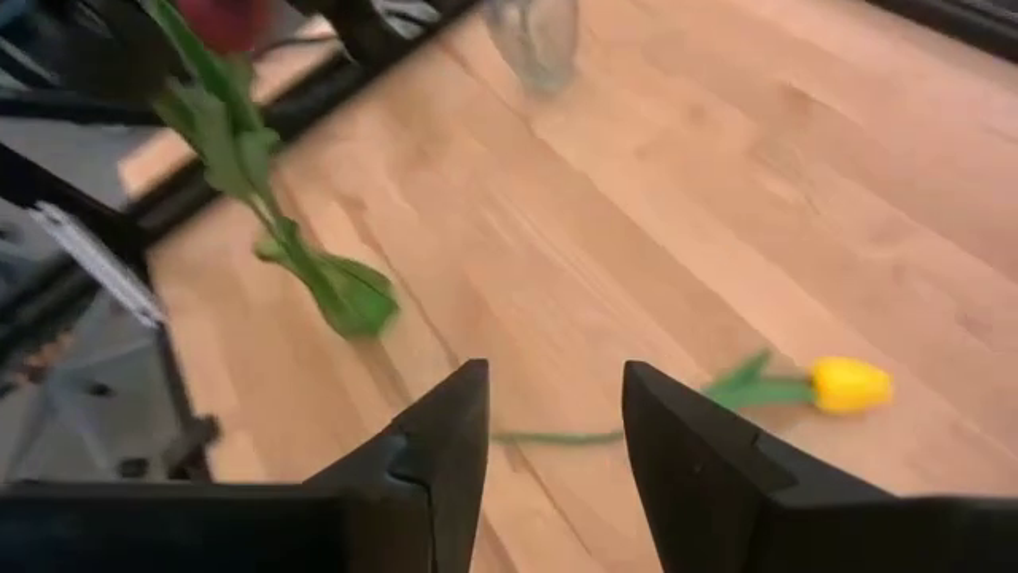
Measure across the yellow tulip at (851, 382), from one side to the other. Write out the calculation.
True size ≈ 3.2 cm
Edge pixels: (851, 358), (851, 411)
Apparent size = 411 - 358 = 53 px
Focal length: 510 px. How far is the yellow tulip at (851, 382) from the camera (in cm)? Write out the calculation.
Distance = focal length · true size / apparent size = 510 · 3.2 / 53 = 30.8 cm
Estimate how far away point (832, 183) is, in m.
0.402
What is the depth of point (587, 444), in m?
0.368
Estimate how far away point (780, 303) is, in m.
0.374
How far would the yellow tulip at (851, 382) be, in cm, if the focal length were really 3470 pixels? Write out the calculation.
Distance = focal length · true size / apparent size = 3470 · 3.2 / 53 = 209.5 cm
